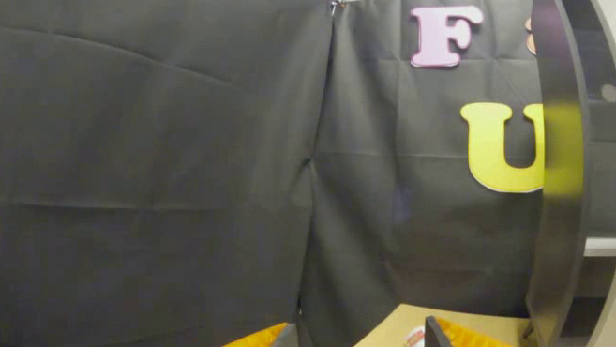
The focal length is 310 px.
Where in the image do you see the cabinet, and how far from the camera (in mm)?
(560, 207), 414 mm

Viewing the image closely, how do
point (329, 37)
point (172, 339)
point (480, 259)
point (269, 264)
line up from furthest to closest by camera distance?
1. point (329, 37)
2. point (269, 264)
3. point (480, 259)
4. point (172, 339)

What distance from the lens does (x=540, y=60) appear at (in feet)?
1.75

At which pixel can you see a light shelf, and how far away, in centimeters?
(603,246), 28.7 centimeters

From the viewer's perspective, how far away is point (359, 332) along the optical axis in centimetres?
98.7

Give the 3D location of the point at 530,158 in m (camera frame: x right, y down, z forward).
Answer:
(0.678, -0.057, 0.738)

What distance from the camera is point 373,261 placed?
100.6 centimetres

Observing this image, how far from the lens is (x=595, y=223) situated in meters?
0.48

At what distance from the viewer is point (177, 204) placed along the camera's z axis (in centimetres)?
70.1

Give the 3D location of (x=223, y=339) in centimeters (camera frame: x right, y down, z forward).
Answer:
(-28.0, 55.9, 75.9)

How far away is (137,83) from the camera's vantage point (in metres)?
0.59

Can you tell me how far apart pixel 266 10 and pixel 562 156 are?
3.313 ft

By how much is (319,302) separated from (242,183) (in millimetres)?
614

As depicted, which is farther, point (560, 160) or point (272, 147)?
point (272, 147)

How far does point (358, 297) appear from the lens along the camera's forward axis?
1.00 metres

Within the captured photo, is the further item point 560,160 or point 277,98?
point 277,98

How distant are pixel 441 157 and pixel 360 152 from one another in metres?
0.28

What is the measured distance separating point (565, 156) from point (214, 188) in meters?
0.83

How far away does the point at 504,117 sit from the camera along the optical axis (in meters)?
0.80
